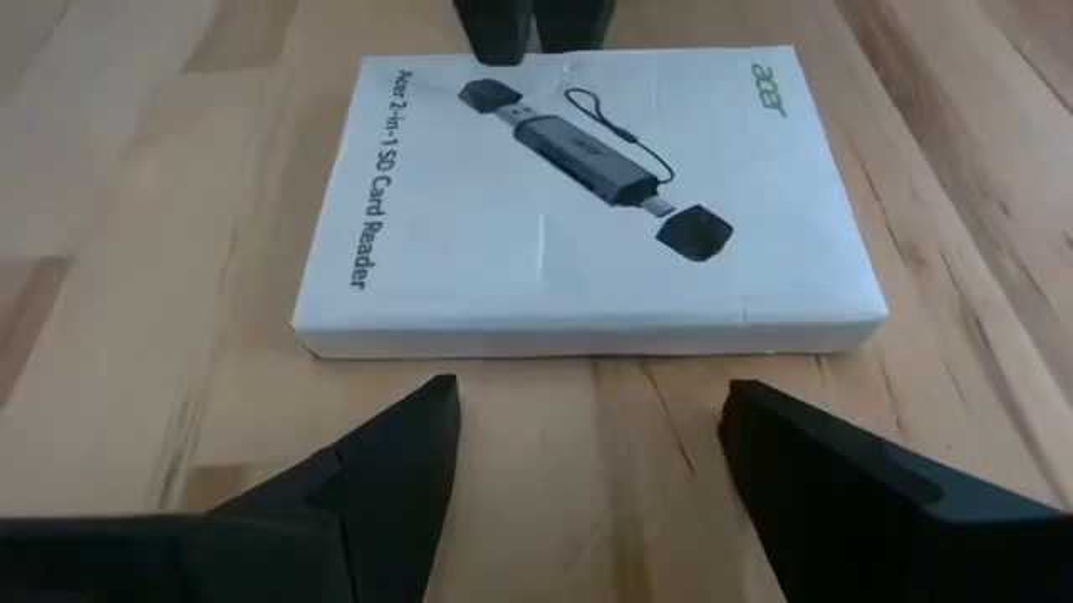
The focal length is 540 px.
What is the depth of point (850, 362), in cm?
11.6
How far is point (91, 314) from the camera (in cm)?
12.4
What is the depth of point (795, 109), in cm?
12.4
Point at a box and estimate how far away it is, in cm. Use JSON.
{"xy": [512, 245], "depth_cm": 10.8}
